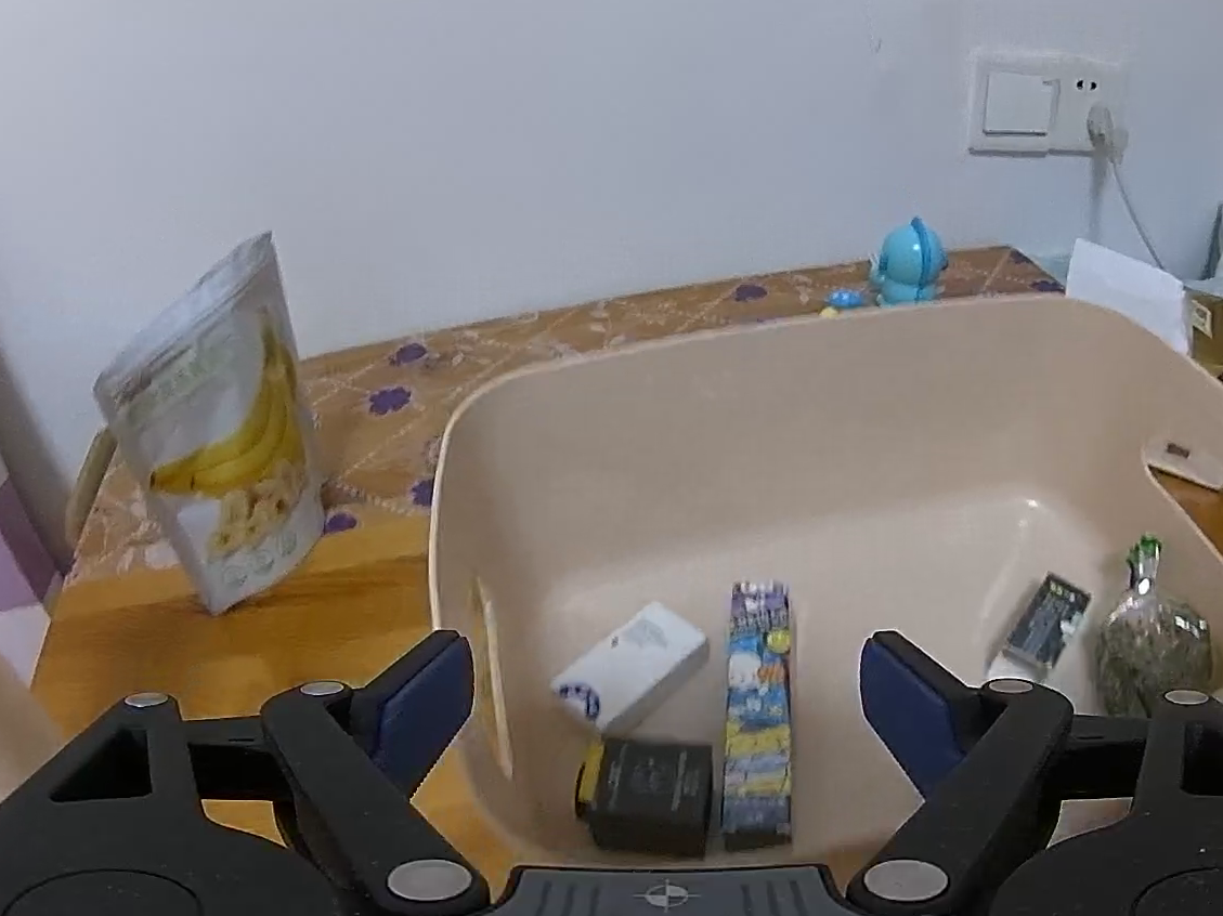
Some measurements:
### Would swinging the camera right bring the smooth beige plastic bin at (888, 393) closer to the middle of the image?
yes

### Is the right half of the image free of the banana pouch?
yes

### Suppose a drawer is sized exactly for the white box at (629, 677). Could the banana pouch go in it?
no

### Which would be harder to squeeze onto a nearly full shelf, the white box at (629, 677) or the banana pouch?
the banana pouch

